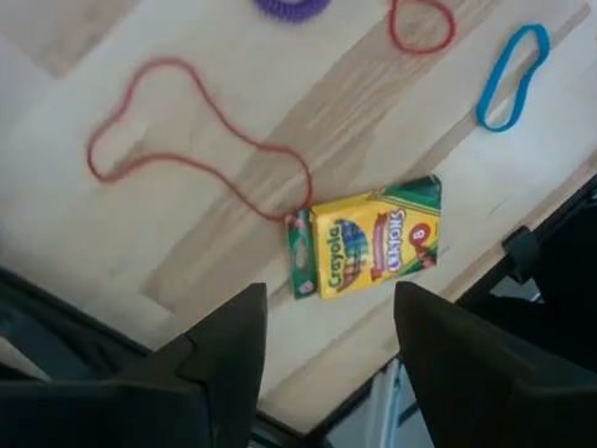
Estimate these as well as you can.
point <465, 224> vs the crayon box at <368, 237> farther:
Point <465, 224>
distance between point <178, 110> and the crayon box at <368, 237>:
146 millimetres
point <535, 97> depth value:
290 millimetres
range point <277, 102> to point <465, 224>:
184 millimetres
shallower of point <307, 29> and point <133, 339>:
Point <307, 29>
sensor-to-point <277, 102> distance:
230 millimetres
